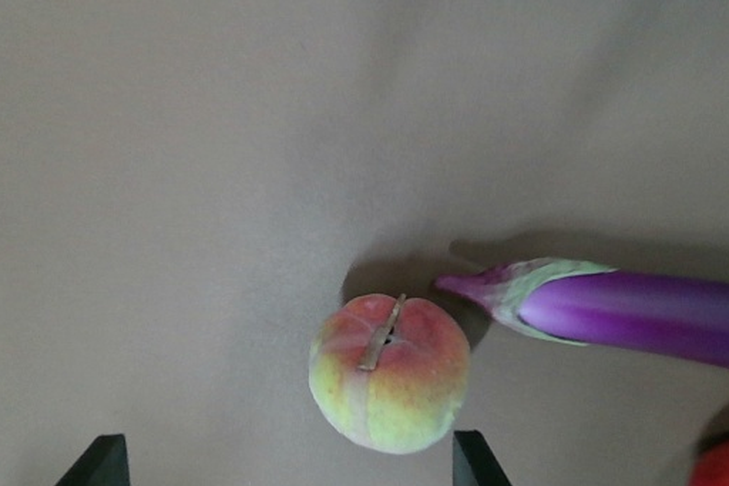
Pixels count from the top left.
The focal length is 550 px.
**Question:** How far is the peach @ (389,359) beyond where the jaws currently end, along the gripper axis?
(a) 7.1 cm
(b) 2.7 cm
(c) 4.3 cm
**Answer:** a

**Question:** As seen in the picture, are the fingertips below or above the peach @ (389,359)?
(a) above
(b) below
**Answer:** b

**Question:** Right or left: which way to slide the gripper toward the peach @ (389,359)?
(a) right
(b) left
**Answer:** a

